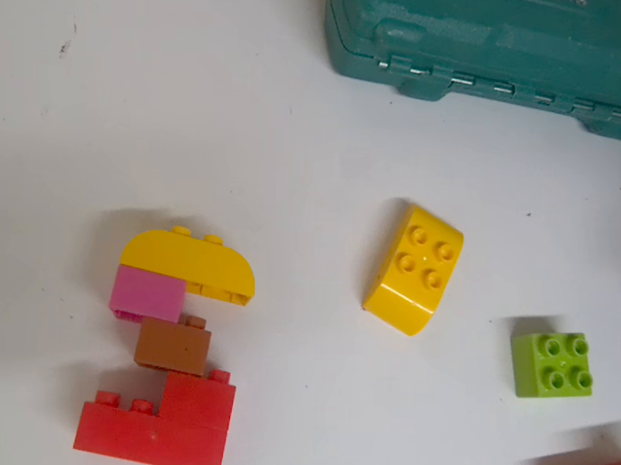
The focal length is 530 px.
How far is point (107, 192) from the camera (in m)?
0.273
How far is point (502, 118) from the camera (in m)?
0.319
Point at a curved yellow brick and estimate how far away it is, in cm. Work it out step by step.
Pixel: (208, 264)
Edge pixels: (129, 244), (254, 278)
Size in pixels = sqrt((254 - 129)^2 + (278 - 244)^2) = 130 px
Actual size ≈ 5.9 cm
Distance = focal length * actual size / size in pixels = 530 * 5.9 / 130 = 24.1 cm
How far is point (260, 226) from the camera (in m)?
0.283
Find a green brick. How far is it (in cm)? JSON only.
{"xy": [550, 359], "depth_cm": 27.8}
